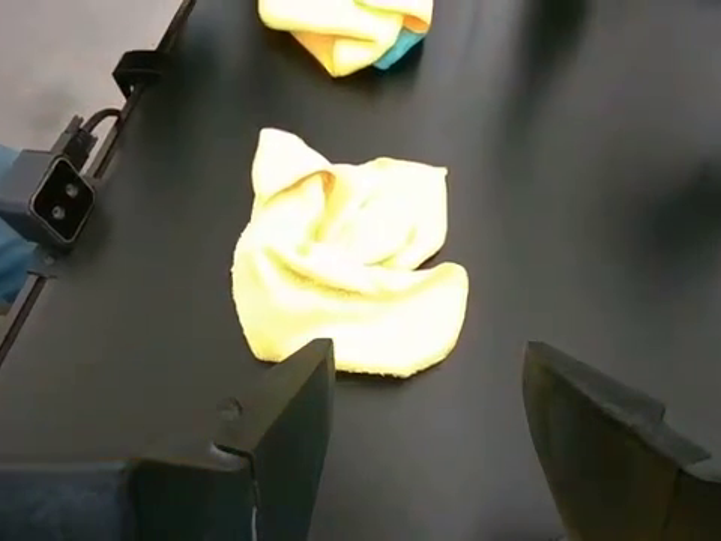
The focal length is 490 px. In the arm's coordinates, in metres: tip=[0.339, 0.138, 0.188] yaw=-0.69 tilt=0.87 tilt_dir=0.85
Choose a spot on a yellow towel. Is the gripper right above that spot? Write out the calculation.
Yellow towel: at (346, 227)
Going straight down, the gripper lands at: (395, 469)
Offset right in the picture ≈ -0.032 m
Offset up in the picture ≈ 0.144 m
Picture right, in the arm's axes = (cos(yaw), sin(yaw)) = (cos(-0.69), sin(-0.69)) = (0.771, -0.637)
Picture up, in the arm's axes = (-sin(yaw), cos(yaw)) = (0.637, 0.771)
Move = offset right * picture right + offset up * picture up = -0.032 * (0.771, -0.637) + 0.144 * (0.637, 0.771) = (0.067, 0.131) m
New position = tip + move = (0.339, 0.138) + (0.067, 0.131) = (0.406, 0.269) m
Distance to move = sqrt(0.067^2 + 0.131^2) = 0.147 m
Lined up (within 0.02 m)? 0.147 >= 0.02, so no
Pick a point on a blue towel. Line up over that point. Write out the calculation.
Blue towel: at (409, 38)
Going straight down, the gripper lands at: (395, 469)
Offset right in the picture ≈ 0.012 m
Offset up in the picture ≈ 0.337 m
Picture right, in the arm's axes = (cos(yaw), sin(yaw)) = (cos(-0.69), sin(-0.69)) = (0.771, -0.637)
Picture up, in the arm's axes = (-sin(yaw), cos(yaw)) = (0.637, 0.771)
Move = offset right * picture right + offset up * picture up = 0.012 * (0.771, -0.637) + 0.337 * (0.637, 0.771) = (0.224, 0.252) m
New position = tip + move = (0.339, 0.138) + (0.224, 0.252) = (0.563, 0.390) m
Distance to move = sqrt(0.224^2 + 0.252^2) = 0.337 m
Lined up to begin with (within 0.02 m)? 0.337 >= 0.02, so no
